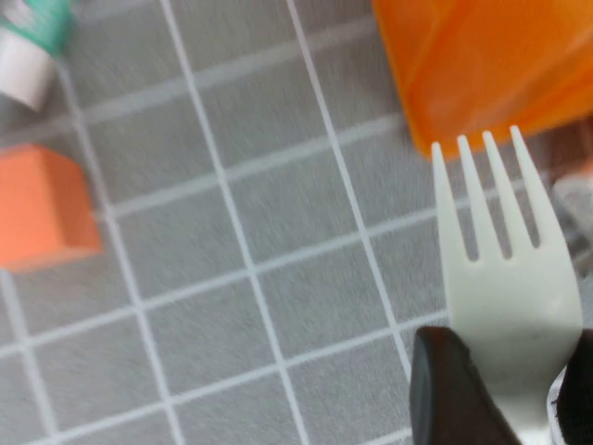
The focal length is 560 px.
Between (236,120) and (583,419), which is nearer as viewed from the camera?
(583,419)

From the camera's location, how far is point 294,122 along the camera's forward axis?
0.240 m

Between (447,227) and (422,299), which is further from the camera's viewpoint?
(422,299)

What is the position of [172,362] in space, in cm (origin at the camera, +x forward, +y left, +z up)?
(23.8, 5.1, -5.6)

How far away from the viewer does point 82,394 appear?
0.239m

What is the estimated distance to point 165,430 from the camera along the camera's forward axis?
0.777 ft

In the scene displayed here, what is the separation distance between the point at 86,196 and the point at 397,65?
0.143 metres

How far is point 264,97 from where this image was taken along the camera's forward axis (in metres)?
0.241

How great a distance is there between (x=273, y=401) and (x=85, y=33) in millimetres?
177

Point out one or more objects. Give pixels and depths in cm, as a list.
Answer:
- cream-white fork [507, 306]: 11.7 cm

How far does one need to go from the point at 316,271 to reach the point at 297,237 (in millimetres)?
16

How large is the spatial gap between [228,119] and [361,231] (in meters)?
0.075

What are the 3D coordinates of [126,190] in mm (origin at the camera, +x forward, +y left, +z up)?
(242, 72, 17)

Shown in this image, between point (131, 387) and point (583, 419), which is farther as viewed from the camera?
point (131, 387)

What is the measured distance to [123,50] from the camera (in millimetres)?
243

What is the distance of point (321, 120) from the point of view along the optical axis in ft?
0.788

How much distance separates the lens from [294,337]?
23.7 centimetres

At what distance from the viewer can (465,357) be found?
9.7 cm
